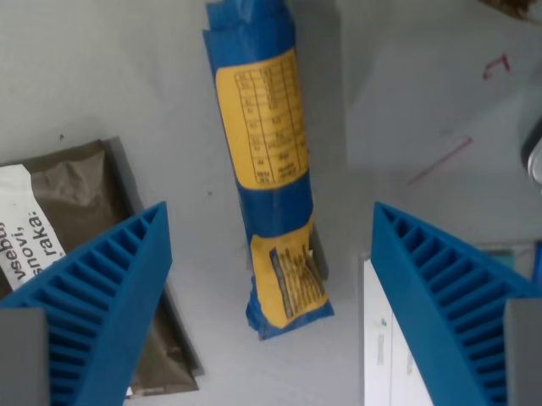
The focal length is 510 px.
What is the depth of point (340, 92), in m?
0.221
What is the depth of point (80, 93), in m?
0.224
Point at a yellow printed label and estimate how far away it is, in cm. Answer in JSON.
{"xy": [258, 93], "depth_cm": 18.7}
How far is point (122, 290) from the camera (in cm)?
11.3
